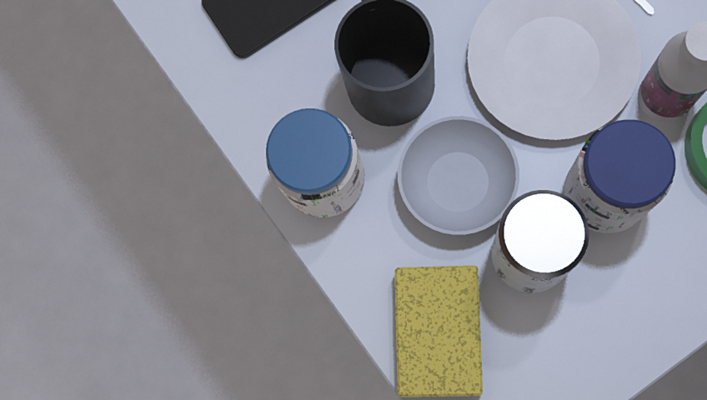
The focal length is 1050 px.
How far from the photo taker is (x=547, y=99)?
2.964ft

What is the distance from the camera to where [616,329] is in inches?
34.16

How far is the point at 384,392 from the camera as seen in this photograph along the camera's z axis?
1.717 metres

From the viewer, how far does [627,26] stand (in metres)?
0.896

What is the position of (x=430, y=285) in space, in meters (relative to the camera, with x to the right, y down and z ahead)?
(0.064, 0.070, 0.862)

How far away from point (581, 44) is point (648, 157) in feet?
0.579

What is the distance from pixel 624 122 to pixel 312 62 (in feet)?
0.959

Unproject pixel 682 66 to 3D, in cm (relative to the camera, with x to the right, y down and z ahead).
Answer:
(24.6, -10.0, 78.2)

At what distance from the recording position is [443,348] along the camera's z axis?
0.851 meters

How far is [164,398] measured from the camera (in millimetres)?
1746

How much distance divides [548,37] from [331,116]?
22.8 cm

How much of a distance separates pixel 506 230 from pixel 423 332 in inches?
5.29

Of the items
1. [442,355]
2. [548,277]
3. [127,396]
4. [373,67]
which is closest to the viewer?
[548,277]

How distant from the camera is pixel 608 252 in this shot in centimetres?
87.9

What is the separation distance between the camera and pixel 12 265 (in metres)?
1.810

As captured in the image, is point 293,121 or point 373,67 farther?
point 373,67

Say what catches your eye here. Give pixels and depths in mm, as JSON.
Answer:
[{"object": "jar", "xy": [621, 174], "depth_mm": 768}, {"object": "bowl", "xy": [458, 175], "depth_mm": 898}, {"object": "sponge", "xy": [438, 332], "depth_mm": 854}]

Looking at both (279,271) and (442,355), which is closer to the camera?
(442,355)
